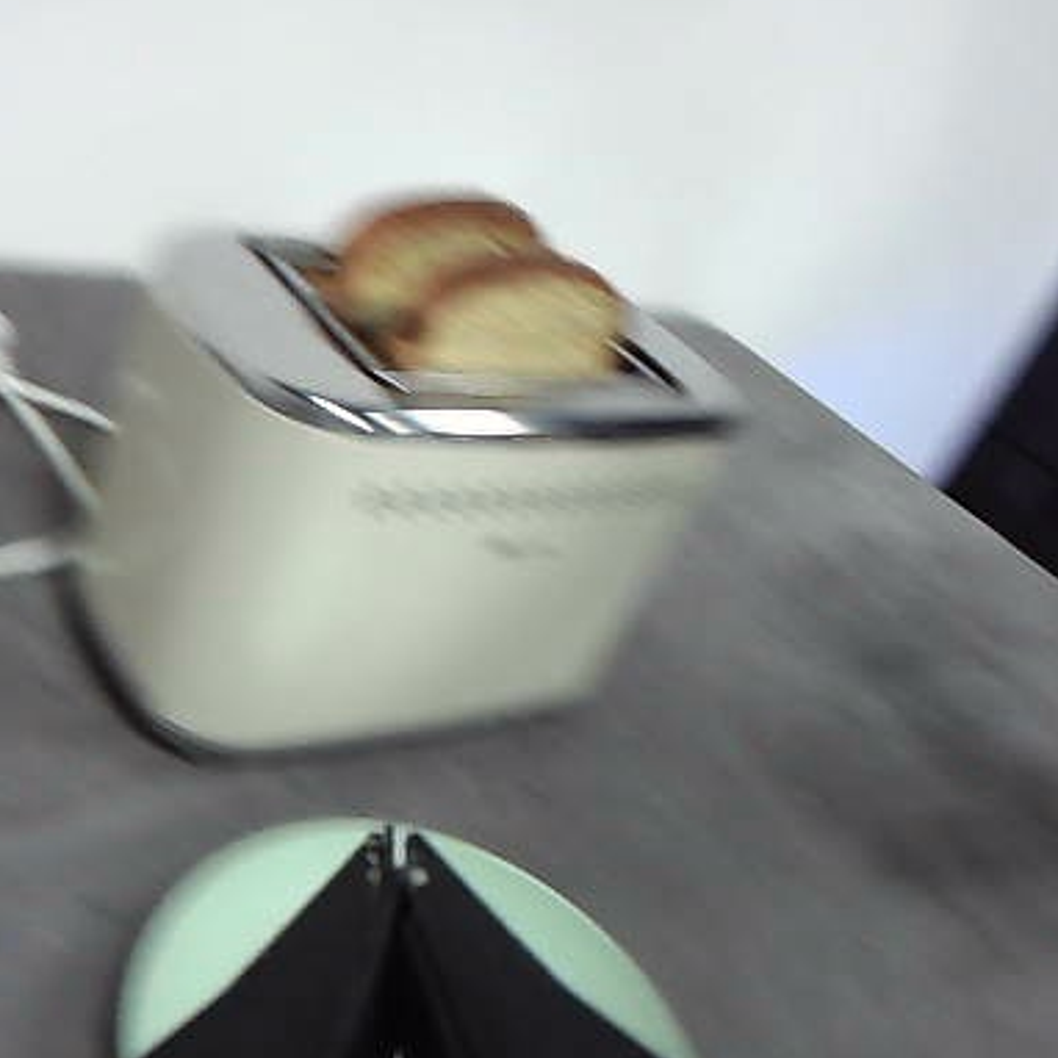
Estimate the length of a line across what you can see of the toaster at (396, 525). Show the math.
Real size ≈ 24.5 cm
Opposite edges: (100, 466), (651, 576)
Size in pixels = √((651 − 100)² + (576 − 466)²) = 562 px
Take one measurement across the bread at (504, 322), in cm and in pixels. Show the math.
Real size ≈ 4.1 cm
Opposite edges: (501, 372), (508, 259)
Size in pixels = √((508 − 501)² + (372 − 259)²) = 113 px
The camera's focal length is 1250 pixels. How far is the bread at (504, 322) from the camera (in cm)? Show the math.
Distance = focal length × real size / size in pixels = 1250 × 4.1 / 113 = 45.4 cm
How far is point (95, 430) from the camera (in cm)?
70.6
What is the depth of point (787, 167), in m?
1.185
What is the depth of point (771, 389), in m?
1.131
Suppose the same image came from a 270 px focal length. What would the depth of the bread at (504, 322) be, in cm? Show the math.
Distance = focal length × real size / size in pixels = 270 × 4.1 / 113 = 9.8 cm
